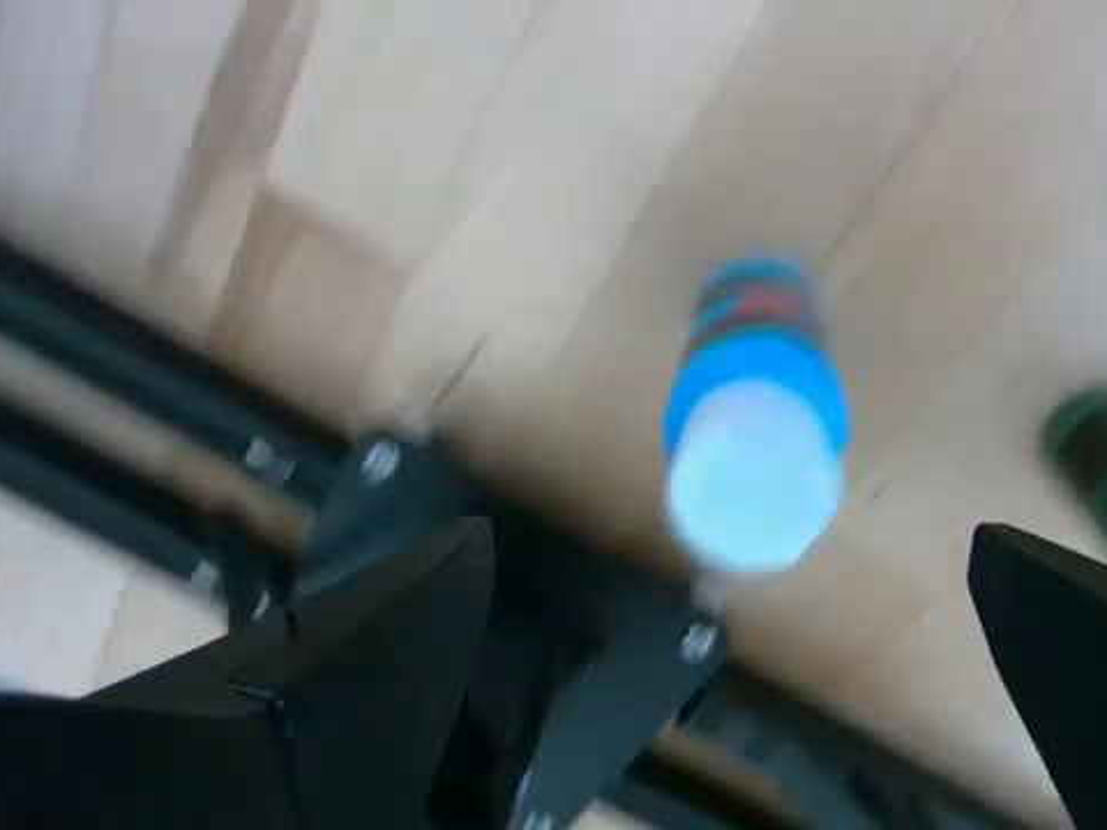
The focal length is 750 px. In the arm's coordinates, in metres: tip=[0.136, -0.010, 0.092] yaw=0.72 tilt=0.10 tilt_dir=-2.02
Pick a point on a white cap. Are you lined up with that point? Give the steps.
White cap: at (757, 464)
Where the gripper would land: (729, 519)
Error right in the image ≈ 0.004 m
Error up in the image ≈ 0.009 m
Image right, in the arm's axes = (cos(yaw), sin(yaw)) = (cos(0.72), sin(0.72)) = (0.752, 0.659)
Image up, in the arm's axes = (-sin(yaw), cos(yaw)) = (-0.659, 0.752)
Move = error right * image right + error up * image up = 0.004 * (0.752, 0.659) + 0.009 * (-0.659, 0.752) = (-0.003, 0.009) m
New position = tip + move = (0.136, -0.010) + (-0.003, 0.009) = (0.133, -0.001) m
Distance to move = sqrt((-0.003)^2 + 0.009^2) = 0.009 m
Lined up (within 0.02 m)? 0.009 < 0.02, so yes
